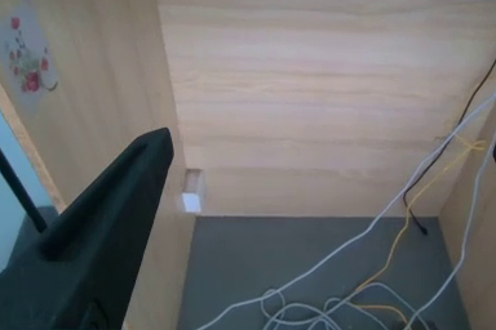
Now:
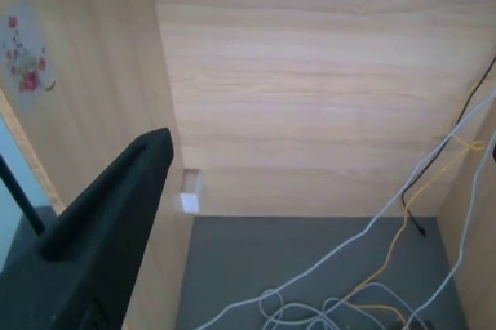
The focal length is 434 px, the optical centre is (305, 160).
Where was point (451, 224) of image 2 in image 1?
[453, 224]
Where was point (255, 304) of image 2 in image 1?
[256, 304]
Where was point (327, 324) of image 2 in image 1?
[329, 324]
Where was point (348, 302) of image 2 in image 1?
[349, 302]
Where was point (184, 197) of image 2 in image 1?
[185, 197]
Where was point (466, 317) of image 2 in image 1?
[468, 318]
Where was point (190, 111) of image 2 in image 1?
[192, 111]
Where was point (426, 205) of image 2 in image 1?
[428, 205]
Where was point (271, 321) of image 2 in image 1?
[273, 321]
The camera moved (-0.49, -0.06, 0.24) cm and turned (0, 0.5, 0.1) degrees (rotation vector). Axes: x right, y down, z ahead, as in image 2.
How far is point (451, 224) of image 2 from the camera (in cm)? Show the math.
In image 1: (453, 224)
Lens distortion: small
Without the rotation = (453, 224) rotated by (0, -0.5, -0.1) degrees = (449, 224)
Shift in x = 449 − 451 = -2 px, too small to triangulate
Depth by eye ≈ 117.5 cm
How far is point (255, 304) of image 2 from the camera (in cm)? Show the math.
In image 1: (256, 304)
Lens distortion: small
Without the rotation = (256, 304) rotated by (0, -0.5, -0.1) degrees = (252, 304)
Shift in x = 252 − 255 = -3 px, too small to triangulate
Depth by eye ≈ 108.3 cm
